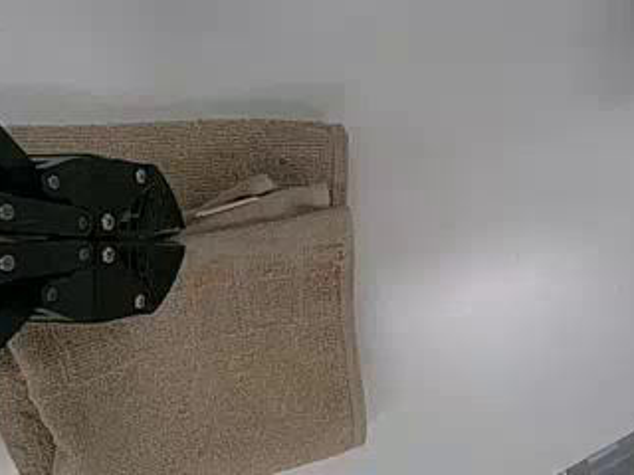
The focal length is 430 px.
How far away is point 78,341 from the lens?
0.681 feet

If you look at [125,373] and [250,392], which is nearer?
[125,373]

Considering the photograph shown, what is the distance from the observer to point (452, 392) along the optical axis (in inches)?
13.15

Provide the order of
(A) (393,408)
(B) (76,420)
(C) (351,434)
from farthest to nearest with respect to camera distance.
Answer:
(A) (393,408) > (C) (351,434) > (B) (76,420)

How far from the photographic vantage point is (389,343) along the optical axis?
0.304m

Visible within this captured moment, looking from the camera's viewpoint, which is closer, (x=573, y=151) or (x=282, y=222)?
(x=282, y=222)

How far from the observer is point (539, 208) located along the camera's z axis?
0.999 ft

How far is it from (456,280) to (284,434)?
155mm

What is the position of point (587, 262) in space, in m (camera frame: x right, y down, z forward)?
(0.213, 0.019, 0.332)

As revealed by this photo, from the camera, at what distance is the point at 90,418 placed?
221 mm

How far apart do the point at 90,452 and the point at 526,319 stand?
30.5 cm

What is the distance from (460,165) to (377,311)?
112 millimetres

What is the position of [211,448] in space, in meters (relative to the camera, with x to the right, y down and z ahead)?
(-0.061, 0.122, 0.249)

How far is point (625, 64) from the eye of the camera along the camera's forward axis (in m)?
0.288

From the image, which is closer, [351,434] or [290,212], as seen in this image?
[290,212]

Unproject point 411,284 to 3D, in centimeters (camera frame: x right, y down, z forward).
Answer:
(6.5, 3.2, 29.4)

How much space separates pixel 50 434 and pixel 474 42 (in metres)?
0.321

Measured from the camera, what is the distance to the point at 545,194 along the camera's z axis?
0.992 feet

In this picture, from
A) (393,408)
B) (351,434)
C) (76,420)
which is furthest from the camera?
(393,408)

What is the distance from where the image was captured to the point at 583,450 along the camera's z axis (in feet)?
1.313

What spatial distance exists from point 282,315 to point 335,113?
0.119 metres

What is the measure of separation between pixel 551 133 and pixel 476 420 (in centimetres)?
23.2

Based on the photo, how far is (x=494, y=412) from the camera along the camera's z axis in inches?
13.88
